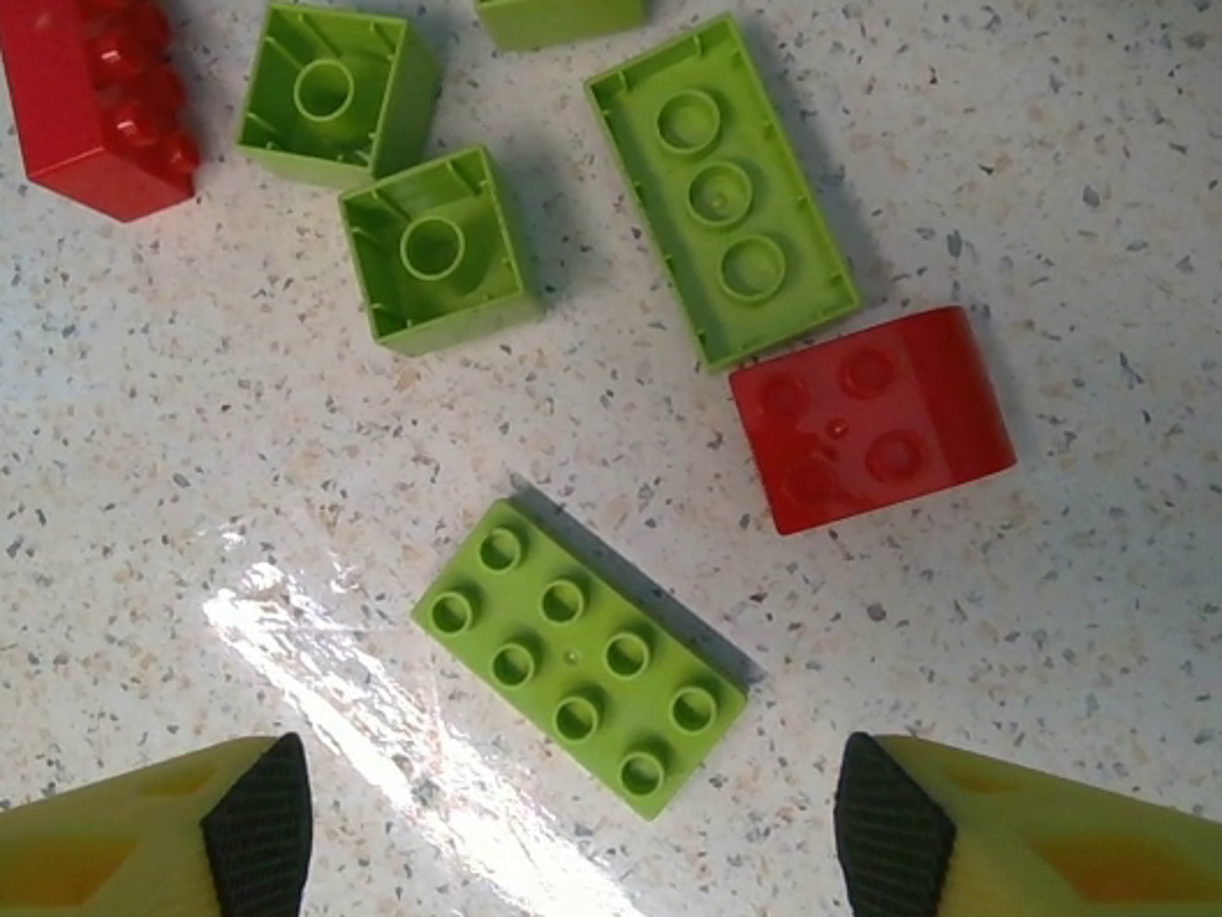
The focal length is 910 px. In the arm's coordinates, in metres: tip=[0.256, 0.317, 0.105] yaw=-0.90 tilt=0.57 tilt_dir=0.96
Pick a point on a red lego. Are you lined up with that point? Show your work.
Red lego: pixel (875, 417)
Where the gripper would land: (648, 658)
Gap right in the image ≈ 0.042 m
Gap up in the image ≈ 0.045 m
Image right, in the arm's axes = (cos(yaw), sin(yaw)) = (cos(-0.90), sin(-0.90)) = (0.622, -0.783)
Image up, in the arm's axes = (-sin(yaw), cos(yaw)) = (0.783, 0.622)
Move = gap right × image right + gap up × image up = 0.042 × (0.622, -0.783) + 0.045 × (0.783, 0.622) = (0.061, -0.005) m
New position = tip + move = (0.256, 0.317) + (0.061, -0.005) = (0.317, 0.312) m
Length of the move = √(0.061² + (-0.005)²) = 0.061 m
Lined up (within 0.02 m)? 0.061 ≥ 0.02, so no
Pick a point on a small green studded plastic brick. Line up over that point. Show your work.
Small green studded plastic brick: pixel (517, 607)
Where the gripper would land: (648, 658)
Gap right in the image ≈ -0.027 m
Gap up in the image ≈ 0.010 m
Image right, in the arm's axes = (cos(yaw), sin(yaw)) = (cos(-0.90), sin(-0.90)) = (0.622, -0.783)
Image up, in the arm's axes = (-sin(yaw), cos(yaw)) = (0.783, 0.622)
Move = gap right × image right + gap up × image up = -0.027 × (0.622, -0.783) + 0.010 × (0.783, 0.622) = (-0.009, 0.027) m
New position = tip + move = (0.256, 0.317) + (-0.009, 0.027) = (0.247, 0.344) m
Length of the move = √((-0.009)² + 0.027²) = 0.028 m
Already lined up (within 0.02 m)? 0.028 ≥ 0.02, so no
